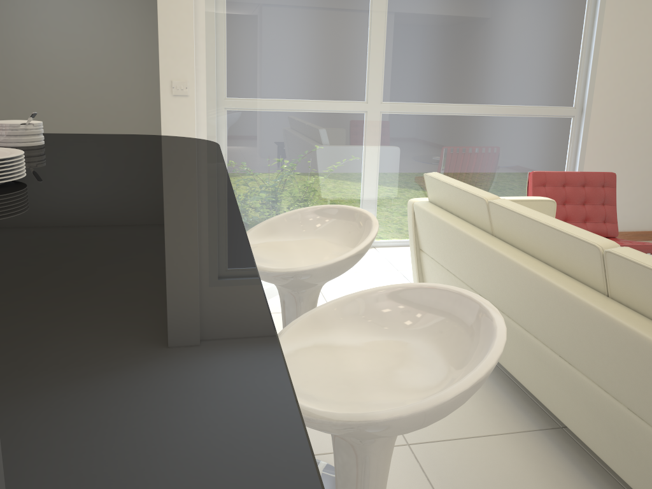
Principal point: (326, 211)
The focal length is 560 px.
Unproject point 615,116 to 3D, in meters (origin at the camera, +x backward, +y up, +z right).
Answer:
(-5.20, 0.88, 2.67)

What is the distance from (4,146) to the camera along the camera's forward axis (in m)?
1.57

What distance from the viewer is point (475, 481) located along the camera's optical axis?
6.81 feet

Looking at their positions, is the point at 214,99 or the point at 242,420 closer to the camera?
the point at 242,420

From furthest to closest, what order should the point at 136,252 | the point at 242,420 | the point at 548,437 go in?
the point at 548,437
the point at 136,252
the point at 242,420

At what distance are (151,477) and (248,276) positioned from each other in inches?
12.2

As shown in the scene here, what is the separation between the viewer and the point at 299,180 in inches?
188

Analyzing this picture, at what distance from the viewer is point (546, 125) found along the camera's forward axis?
5143 millimetres

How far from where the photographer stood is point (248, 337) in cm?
45

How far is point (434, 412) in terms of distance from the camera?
0.84m

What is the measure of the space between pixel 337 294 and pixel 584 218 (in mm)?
2013

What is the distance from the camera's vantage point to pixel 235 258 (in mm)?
650

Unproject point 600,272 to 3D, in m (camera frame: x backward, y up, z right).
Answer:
(-1.91, -0.21, 0.93)

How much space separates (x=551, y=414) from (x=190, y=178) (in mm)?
2115

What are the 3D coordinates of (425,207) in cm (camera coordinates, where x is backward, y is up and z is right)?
(-322, 2, 57)

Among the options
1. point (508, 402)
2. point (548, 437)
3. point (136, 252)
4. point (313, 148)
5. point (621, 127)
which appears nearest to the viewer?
point (136, 252)

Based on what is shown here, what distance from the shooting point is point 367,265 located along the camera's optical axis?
14.8 ft

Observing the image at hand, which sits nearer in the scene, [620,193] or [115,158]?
[115,158]

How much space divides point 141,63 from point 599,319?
756cm

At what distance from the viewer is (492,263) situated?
2486 millimetres

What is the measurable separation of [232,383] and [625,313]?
1.71m

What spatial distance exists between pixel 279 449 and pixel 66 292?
313 mm

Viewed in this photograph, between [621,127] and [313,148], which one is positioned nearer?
[313,148]
